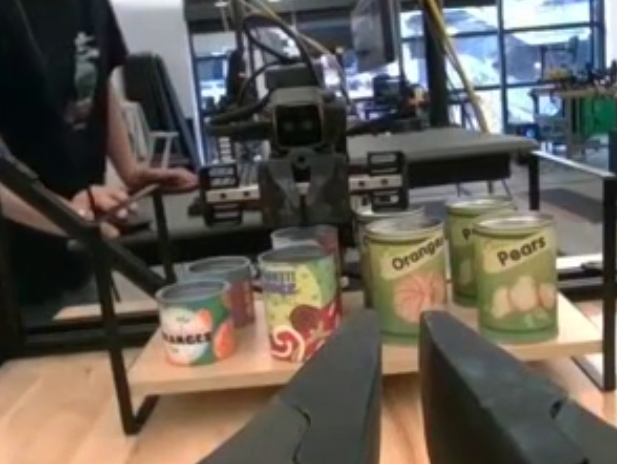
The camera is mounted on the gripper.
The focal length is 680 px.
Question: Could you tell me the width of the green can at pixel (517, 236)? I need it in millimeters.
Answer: 63 millimeters

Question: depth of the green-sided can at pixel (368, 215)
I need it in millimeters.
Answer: 605 millimeters

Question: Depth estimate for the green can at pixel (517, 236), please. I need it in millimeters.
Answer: 547 millimeters

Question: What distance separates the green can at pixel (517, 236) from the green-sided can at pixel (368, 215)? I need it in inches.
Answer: 5.2 inches

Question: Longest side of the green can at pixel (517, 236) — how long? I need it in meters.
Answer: 0.106 meters

